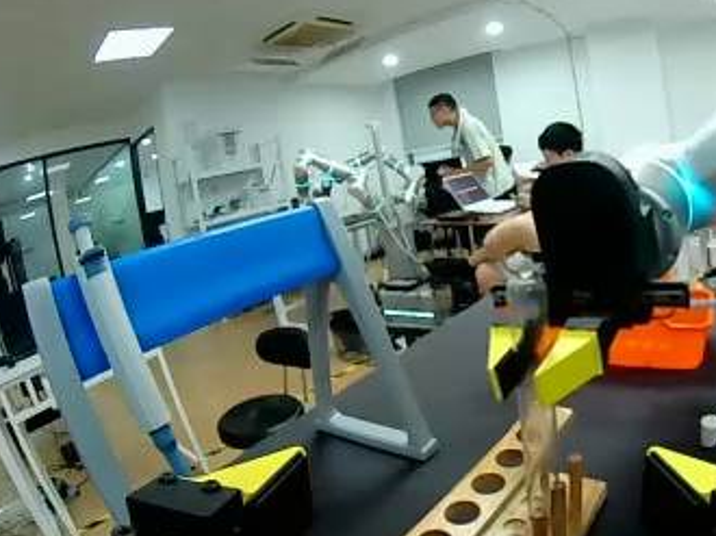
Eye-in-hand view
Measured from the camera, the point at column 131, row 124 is 5.23 m away.
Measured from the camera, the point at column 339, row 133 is 6.01 m away.
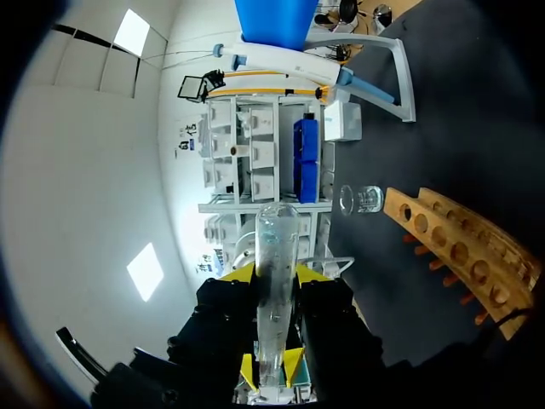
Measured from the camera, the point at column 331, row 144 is 1.95 m away.
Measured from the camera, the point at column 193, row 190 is 2.34 m away.
